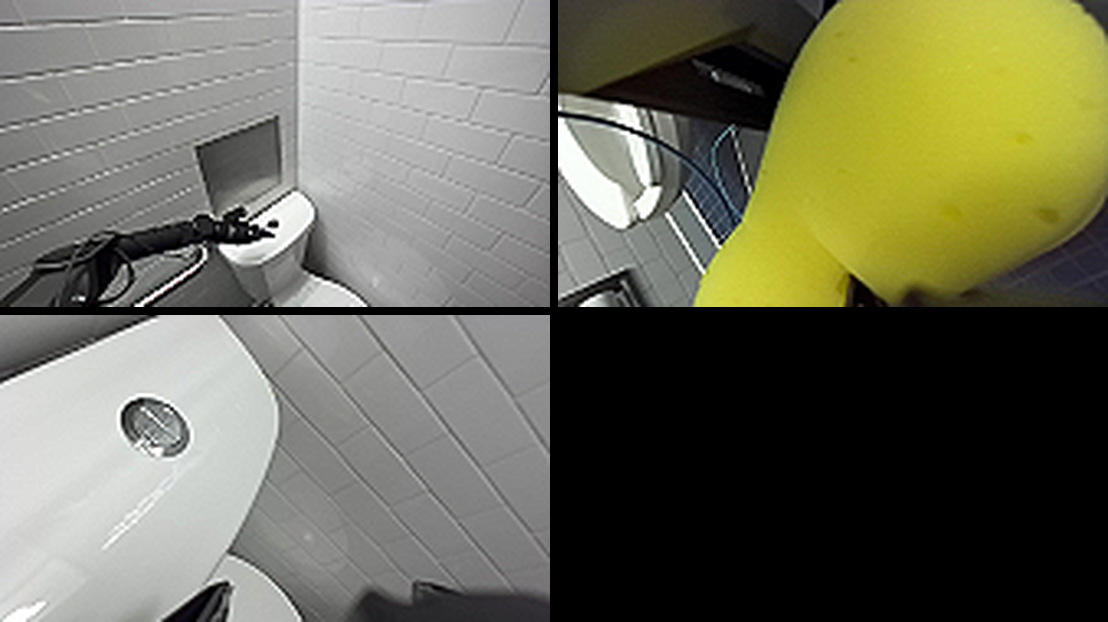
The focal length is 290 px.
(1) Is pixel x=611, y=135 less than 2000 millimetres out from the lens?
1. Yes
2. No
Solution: 1.
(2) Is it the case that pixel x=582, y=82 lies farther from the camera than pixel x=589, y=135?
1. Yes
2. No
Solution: 2.
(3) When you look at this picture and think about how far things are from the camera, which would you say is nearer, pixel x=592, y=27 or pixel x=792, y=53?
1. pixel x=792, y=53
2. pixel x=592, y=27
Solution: 2.
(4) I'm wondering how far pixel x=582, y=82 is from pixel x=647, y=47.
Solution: 24 millimetres
